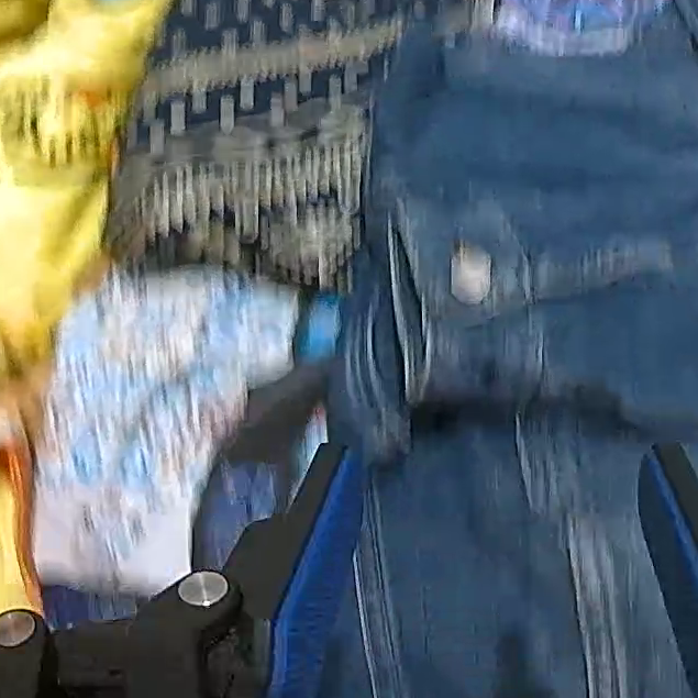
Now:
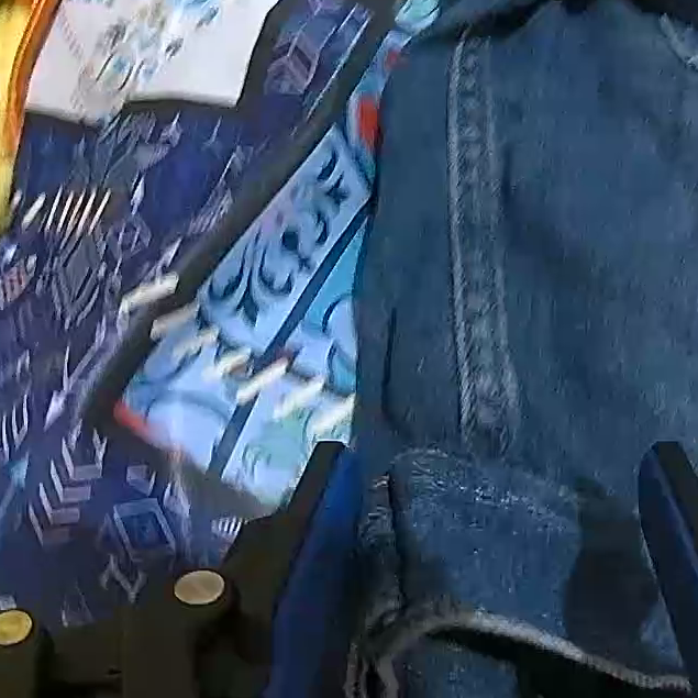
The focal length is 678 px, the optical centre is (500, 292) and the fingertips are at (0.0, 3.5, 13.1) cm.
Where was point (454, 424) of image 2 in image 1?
out of view
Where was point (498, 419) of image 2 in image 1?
out of view
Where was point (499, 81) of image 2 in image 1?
[387, 534]
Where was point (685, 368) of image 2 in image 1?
out of view
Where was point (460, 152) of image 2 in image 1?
[366, 607]
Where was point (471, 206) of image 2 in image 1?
[379, 650]
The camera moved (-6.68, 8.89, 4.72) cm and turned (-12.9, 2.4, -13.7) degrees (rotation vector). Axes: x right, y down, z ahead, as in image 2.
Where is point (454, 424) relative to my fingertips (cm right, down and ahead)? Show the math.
In image 1: out of view, so can't triangulate
Estimated depth: about 15.4 cm
Right of the camera = (x - centre x) * depth / focal length = (454 - 500) * 15.4 / 678 = -1.0 cm
Down from the camera = (y - centre y) * depth / focal length = (424 - 292) * 15.4 / 678 = 3.0 cm
From the fingertips = (right, down, depth) - fingertips = (-1.0, 3.0, 15.4) - (0.0, 3.5, 13.1) = (-1.0, -0.5, 2.3) cm
Would the fingertips close on that exact spot? no
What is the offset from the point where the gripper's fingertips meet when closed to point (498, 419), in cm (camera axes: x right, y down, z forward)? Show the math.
In image 1: out of view, so can't triangulate
Estimated depth: about 15.4 cm
Right of the camera = (x - centre x) * depth / focal length = (498 - 500) * 15.4 / 678 = 0.0 cm
Down from the camera = (y - centre y) * depth / focal length = (419 - 292) * 15.4 / 678 = 2.9 cm
From the fingertips = (right, down, depth) - fingertips = (0.0, 2.9, 15.4) - (0.0, 3.5, 13.1) = (0.0, -0.6, 2.3) cm
Would the fingertips close on that exact spot? no
